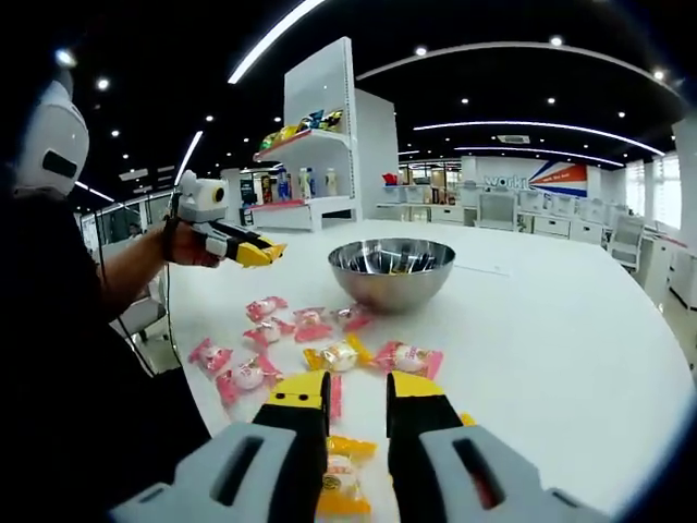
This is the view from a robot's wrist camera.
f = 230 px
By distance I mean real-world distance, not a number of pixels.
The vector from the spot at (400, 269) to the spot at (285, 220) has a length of 1025 mm.
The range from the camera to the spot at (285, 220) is 1266 mm.
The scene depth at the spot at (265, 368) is 222 mm.
